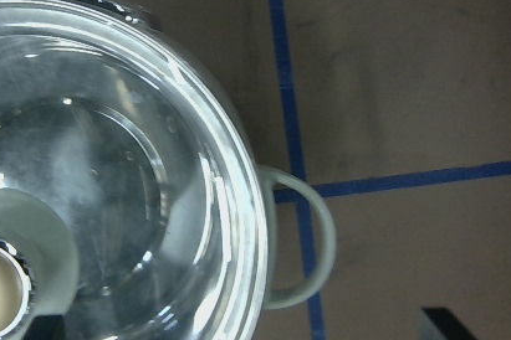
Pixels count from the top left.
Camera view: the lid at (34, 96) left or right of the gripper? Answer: Left
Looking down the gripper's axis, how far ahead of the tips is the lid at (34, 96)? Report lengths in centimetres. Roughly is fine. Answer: Around 17 centimetres
